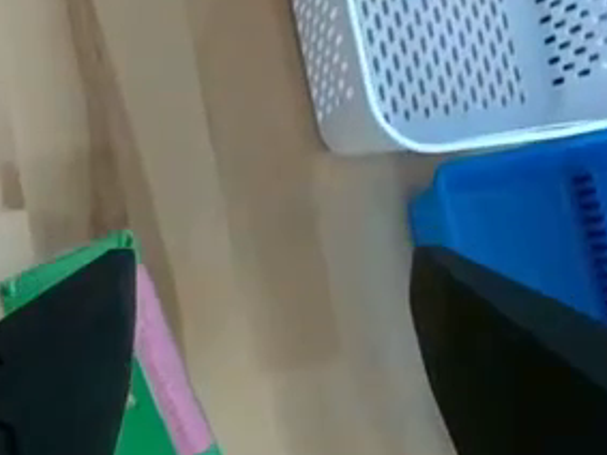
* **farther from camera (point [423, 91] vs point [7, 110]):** point [423, 91]
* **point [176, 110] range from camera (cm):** 32.0
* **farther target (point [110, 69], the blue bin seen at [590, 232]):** blue bin seen at [590, 232]
